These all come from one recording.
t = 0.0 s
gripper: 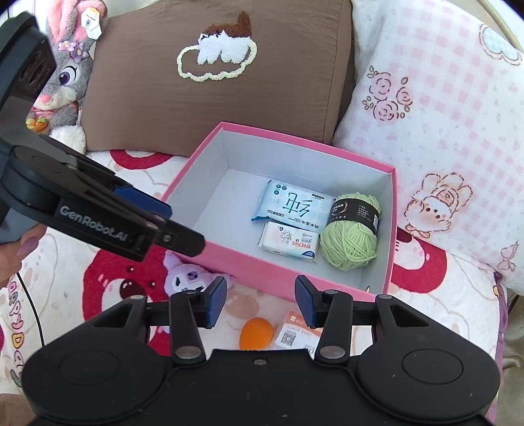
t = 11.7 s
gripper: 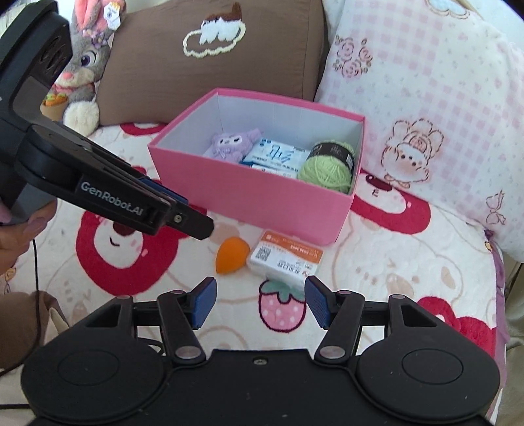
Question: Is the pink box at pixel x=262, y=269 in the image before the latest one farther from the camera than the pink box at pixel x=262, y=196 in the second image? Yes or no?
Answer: No.

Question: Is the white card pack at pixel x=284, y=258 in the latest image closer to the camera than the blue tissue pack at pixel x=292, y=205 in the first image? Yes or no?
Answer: Yes.

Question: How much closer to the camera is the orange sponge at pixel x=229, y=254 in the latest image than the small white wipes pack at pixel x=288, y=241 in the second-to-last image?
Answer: 46 millimeters.

